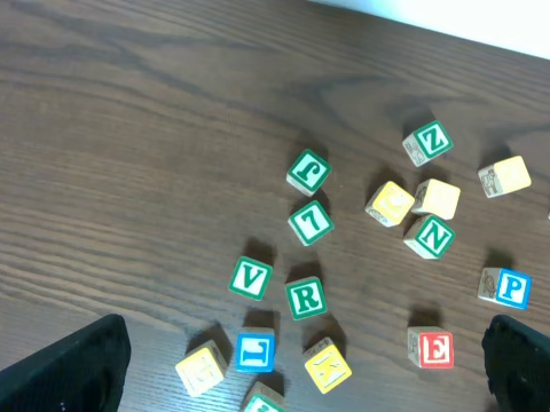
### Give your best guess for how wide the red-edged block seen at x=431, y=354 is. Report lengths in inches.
1.5

